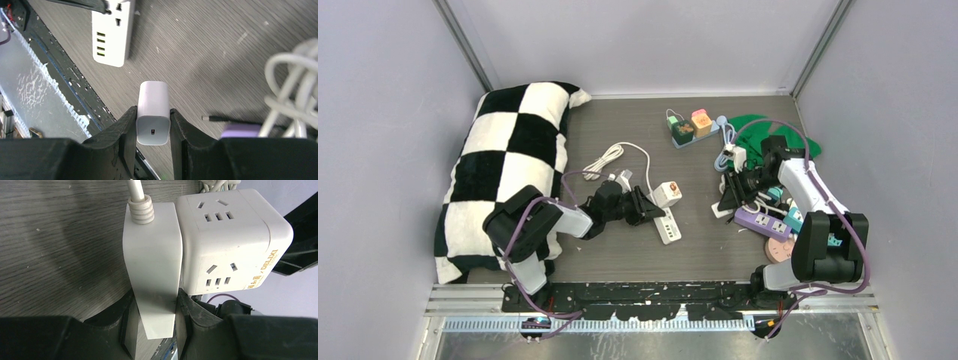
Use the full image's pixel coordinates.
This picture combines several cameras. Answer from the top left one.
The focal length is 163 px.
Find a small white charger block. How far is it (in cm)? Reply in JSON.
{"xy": [152, 109], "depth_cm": 13.0}
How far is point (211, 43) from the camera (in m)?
0.202
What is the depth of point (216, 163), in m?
0.037
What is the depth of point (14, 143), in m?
0.034
